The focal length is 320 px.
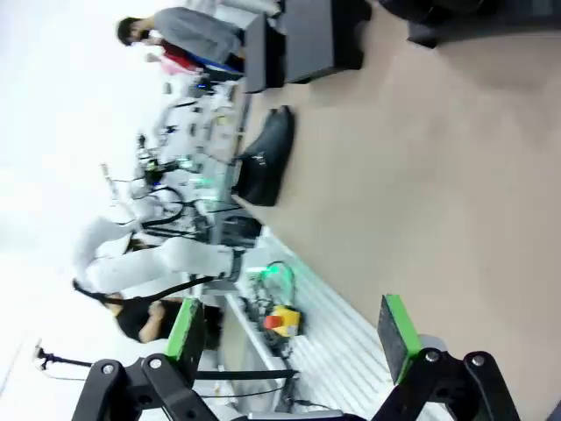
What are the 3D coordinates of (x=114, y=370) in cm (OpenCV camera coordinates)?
(-5.5, 5.0, 8.6)

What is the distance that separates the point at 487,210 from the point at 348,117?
1.129 ft

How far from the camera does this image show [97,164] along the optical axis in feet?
14.654

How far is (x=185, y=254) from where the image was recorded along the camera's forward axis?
0.977 m

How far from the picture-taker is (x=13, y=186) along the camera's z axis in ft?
12.508

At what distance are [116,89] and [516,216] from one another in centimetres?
542.9

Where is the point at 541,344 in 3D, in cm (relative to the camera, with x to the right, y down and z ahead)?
(24.2, 11.9, 20.6)

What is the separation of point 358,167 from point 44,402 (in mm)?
3303

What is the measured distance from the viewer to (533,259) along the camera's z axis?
235 millimetres

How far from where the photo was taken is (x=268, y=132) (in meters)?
0.807

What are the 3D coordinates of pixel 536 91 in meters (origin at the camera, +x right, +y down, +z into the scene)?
(0.270, -0.132, 0.238)

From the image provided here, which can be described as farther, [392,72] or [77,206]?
[77,206]

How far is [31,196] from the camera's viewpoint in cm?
399.2

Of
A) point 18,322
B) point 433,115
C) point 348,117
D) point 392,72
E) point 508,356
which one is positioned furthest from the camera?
point 18,322

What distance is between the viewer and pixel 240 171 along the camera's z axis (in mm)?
834

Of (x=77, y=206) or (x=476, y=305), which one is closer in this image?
(x=476, y=305)

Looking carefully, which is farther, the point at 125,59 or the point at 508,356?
the point at 125,59

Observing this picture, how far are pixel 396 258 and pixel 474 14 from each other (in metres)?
0.330

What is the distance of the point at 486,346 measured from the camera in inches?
10.35

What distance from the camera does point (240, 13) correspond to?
3401 mm

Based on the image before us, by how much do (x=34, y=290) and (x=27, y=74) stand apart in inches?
134.66

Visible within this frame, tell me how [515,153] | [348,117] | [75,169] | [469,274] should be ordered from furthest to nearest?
[75,169] > [348,117] > [469,274] > [515,153]

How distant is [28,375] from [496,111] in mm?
3640
